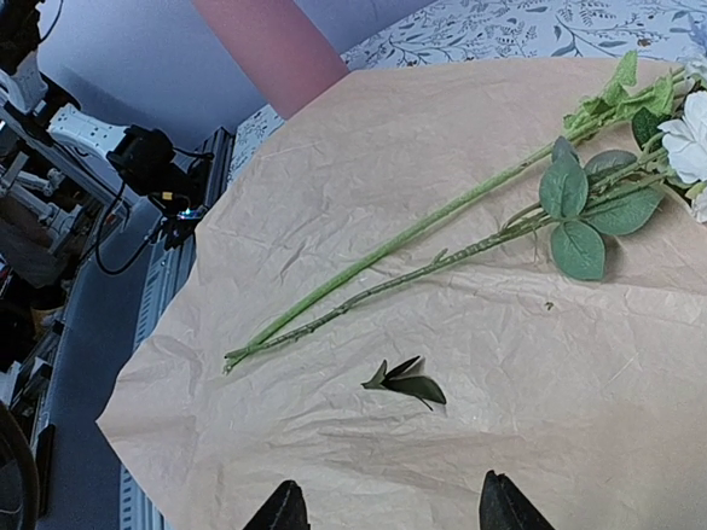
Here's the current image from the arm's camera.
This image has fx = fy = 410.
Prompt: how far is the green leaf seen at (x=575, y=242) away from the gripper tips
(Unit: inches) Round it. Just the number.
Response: 8

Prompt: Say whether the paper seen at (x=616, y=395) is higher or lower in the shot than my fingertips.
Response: higher

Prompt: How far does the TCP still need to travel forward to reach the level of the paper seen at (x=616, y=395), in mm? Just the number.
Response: 80

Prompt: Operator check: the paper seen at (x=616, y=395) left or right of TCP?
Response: right

